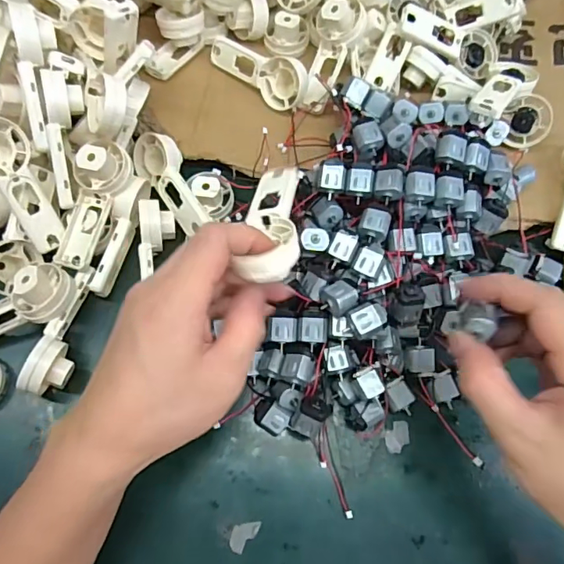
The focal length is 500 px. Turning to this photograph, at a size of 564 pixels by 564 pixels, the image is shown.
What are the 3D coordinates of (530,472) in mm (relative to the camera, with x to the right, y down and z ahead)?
(117, 90, 235)

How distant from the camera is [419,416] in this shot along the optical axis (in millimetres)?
355

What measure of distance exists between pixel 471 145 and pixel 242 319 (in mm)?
210

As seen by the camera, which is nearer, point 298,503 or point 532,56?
point 298,503

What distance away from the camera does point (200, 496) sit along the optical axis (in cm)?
32.3

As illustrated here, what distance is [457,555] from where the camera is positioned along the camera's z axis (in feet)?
1.067

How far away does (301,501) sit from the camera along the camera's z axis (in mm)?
330

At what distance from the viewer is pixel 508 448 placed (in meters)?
0.240

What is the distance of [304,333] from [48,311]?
17.3 cm

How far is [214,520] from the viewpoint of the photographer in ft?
1.048

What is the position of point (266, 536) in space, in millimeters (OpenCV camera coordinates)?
(-10, 167, 321)

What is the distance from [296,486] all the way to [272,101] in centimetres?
30.1

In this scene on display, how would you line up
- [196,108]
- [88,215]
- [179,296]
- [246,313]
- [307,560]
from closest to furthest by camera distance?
[179,296] → [246,313] → [307,560] → [88,215] → [196,108]

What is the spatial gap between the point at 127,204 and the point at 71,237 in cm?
4.6

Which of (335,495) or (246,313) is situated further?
(335,495)

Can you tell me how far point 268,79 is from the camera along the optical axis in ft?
1.360

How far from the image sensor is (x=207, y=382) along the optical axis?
23.7 centimetres

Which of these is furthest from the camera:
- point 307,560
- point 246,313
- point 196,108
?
point 196,108

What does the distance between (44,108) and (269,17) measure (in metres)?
0.213

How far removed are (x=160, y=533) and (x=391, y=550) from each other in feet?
0.495

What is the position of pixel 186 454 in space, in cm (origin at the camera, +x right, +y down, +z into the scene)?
(-6.5, 11.6, 33.1)

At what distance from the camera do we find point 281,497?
1.084 ft

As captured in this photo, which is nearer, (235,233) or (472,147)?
(235,233)
